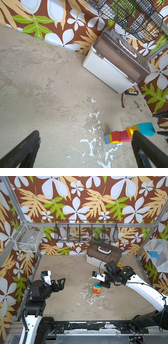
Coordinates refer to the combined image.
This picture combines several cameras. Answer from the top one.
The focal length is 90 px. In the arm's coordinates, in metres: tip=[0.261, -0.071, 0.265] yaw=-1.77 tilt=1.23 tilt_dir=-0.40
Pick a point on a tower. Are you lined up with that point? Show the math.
Tower: pixel (119, 136)
Where the gripper would land if lowered straight down: (38, 159)
Offset right in the image ≈ 0.242 m
Offset up in the image ≈ 0.061 m
Image right, in the arm's axes = (cos(yaw), sin(yaw)) = (cos(-1.77), sin(-1.77)) = (-0.198, -0.980)
Image up, in the arm's axes = (-sin(yaw), cos(yaw)) = (0.980, -0.198)
Move = offset right × image right + offset up × image up = 0.242 × (-0.198, -0.980) + 0.061 × (0.980, -0.198) = (0.012, -0.249) m
New position = tip + move = (0.261, -0.071) + (0.012, -0.249) = (0.273, -0.320) m
Distance to move = √(0.012² + (-0.249)²) = 0.249 m
Lined up (within 0.02 m)? 0.249 ≥ 0.02, so no
